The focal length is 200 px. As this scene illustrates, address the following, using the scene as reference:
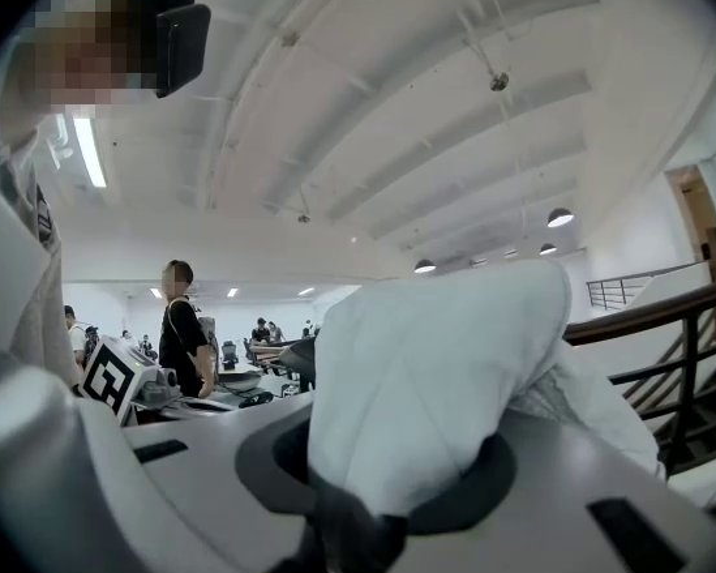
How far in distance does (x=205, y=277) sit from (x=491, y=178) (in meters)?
6.013

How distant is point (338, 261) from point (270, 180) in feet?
8.595

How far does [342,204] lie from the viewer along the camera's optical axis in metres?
4.419

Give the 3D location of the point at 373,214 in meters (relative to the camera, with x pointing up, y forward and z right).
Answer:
(1.789, 4.772, 0.371)

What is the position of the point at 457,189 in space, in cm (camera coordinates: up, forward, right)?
(218.1, 385.2, 216.0)

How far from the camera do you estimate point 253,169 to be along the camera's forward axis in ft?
9.143

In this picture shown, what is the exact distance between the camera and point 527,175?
2922mm

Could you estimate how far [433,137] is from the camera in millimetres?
2677

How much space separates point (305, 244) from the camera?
475.1cm

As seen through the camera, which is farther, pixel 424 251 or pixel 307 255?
pixel 424 251

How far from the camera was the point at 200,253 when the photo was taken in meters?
3.228

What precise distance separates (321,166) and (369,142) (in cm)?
89.4

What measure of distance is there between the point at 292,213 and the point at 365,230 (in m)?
2.108

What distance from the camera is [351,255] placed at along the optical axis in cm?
547.7

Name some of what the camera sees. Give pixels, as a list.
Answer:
- white cloth (440, 385)

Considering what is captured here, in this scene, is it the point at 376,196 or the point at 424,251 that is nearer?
the point at 376,196

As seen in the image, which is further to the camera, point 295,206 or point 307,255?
point 307,255

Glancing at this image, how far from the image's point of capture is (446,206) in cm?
426.1
